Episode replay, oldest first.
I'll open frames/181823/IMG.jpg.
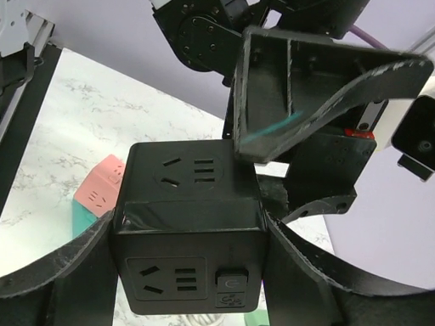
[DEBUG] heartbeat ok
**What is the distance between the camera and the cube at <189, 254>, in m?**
0.121

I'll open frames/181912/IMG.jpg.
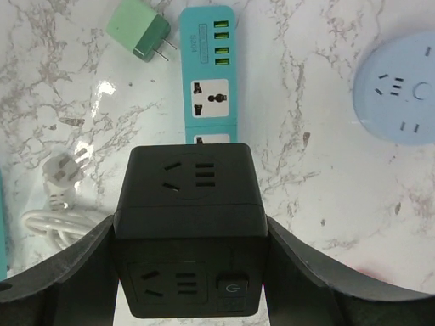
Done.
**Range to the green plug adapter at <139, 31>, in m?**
0.293

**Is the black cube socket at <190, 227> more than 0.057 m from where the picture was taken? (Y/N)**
Y

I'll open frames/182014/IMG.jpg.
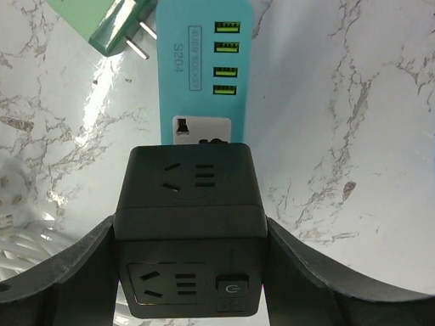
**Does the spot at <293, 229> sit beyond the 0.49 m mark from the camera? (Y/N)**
N

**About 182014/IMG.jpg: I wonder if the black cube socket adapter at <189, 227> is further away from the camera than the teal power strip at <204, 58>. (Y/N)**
N

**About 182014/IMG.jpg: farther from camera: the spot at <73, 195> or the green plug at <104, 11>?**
spot at <73, 195>

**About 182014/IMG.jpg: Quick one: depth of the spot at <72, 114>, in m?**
0.226

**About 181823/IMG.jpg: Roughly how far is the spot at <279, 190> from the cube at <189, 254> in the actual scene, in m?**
0.123

